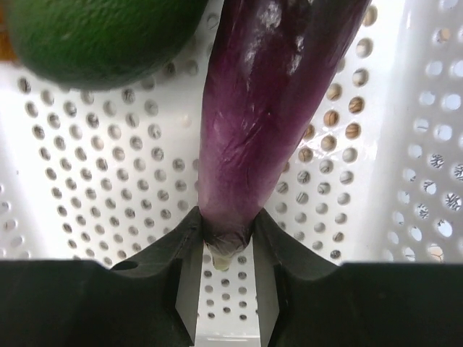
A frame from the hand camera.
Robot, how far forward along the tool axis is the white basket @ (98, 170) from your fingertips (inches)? The fingertips would draw level with the white basket after a forward move of 0.8 inches.
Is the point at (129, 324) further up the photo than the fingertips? No.
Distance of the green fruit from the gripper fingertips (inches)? The distance separating the green fruit from the fingertips is 3.8 inches.
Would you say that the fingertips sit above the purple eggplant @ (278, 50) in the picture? No.
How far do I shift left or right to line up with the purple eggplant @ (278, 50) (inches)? Laterally, the purple eggplant lies away from the gripper tips by 0.6 inches to the right.
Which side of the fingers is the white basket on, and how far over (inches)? Measured left/right from the fingertips, the white basket sits 2.8 inches to the left.
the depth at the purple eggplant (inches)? In this image, the depth of the purple eggplant is roughly 3.2 inches.
